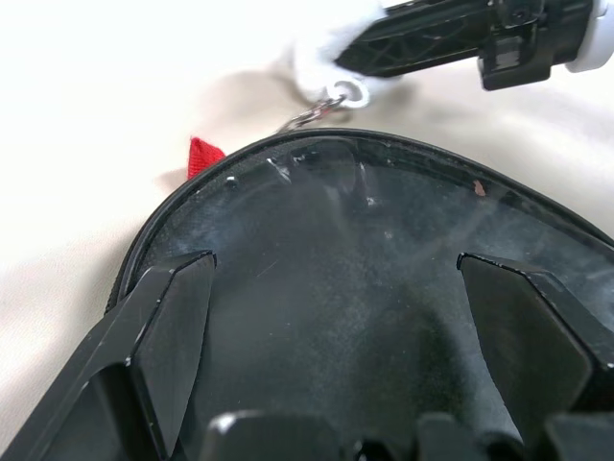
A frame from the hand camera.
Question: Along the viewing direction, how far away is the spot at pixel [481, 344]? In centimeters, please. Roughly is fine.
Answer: Its depth is about 9 cm.

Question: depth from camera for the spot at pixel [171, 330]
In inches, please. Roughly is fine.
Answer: Approximately 3 in.

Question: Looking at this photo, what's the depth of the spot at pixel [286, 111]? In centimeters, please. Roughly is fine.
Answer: Around 19 cm.

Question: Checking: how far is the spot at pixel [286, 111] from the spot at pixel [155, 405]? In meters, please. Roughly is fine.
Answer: Around 0.16 m, point to point.

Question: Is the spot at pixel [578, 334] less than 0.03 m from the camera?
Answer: No

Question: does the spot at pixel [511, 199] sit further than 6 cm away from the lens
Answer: Yes

